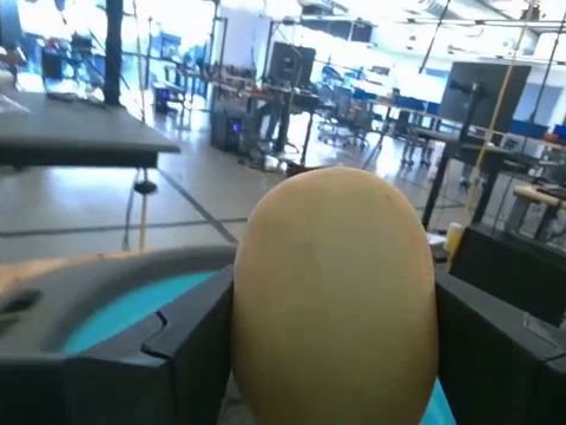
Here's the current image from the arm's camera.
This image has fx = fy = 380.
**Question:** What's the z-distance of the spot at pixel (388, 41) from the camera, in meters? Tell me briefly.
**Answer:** From the lens, the spot at pixel (388, 41) is about 4.670 meters away.

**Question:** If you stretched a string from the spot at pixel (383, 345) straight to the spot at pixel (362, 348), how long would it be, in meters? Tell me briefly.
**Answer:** From the spot at pixel (383, 345) to the spot at pixel (362, 348) it is 0.005 meters.

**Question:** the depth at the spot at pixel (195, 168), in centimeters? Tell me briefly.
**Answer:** The depth of the spot at pixel (195, 168) is 408.2 centimeters.

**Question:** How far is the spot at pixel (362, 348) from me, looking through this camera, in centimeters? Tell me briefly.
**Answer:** The z-distance from the camera to the spot at pixel (362, 348) is 7.9 centimeters.

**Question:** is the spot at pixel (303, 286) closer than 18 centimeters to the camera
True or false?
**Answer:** true

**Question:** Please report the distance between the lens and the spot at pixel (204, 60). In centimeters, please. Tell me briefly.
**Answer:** Relative to the camera, the spot at pixel (204, 60) sits at a depth of 459.4 centimeters.

